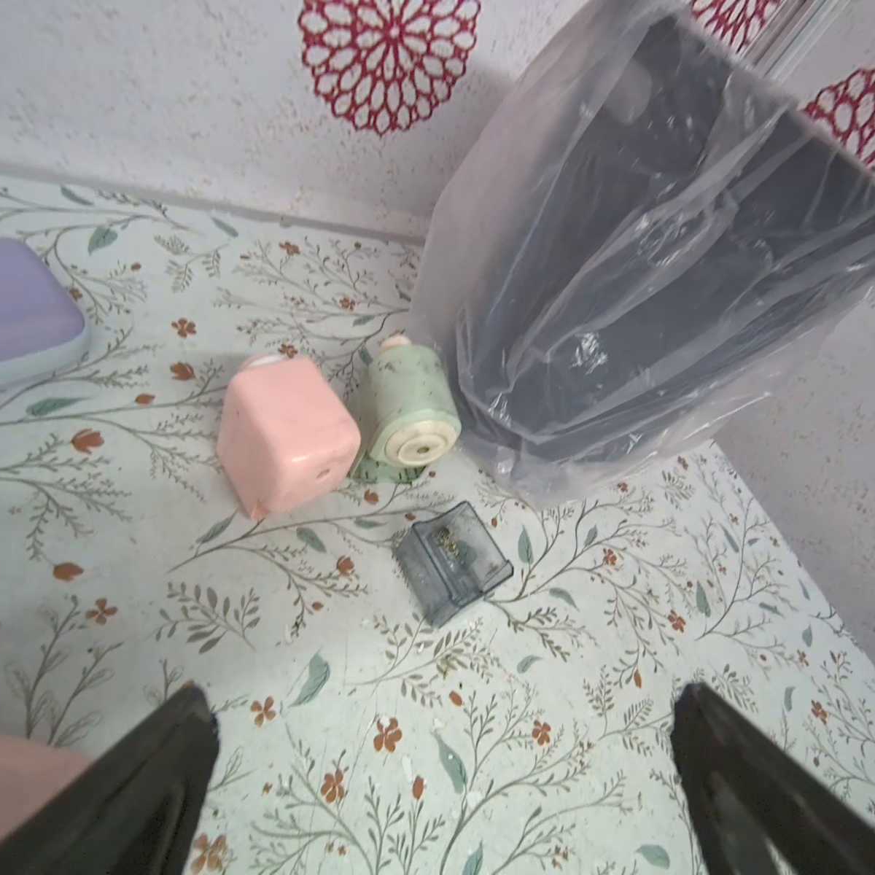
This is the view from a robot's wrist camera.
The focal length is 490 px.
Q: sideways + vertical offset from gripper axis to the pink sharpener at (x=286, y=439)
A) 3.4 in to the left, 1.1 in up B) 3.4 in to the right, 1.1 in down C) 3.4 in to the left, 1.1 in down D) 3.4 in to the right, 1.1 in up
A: C)
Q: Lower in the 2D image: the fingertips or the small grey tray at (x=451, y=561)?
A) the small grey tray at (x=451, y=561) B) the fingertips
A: B)
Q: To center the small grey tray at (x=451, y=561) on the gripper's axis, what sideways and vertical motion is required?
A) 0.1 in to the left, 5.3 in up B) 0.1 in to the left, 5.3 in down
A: B)
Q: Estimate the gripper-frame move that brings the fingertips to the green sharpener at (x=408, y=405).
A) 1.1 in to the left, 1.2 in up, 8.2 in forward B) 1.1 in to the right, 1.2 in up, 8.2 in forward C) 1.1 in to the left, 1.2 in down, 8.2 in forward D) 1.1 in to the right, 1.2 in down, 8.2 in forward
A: C)
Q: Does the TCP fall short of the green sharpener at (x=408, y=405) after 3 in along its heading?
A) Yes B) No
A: A)
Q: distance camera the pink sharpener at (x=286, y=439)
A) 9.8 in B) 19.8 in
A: A)
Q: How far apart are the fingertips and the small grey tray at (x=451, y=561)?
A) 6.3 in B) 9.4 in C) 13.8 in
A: B)
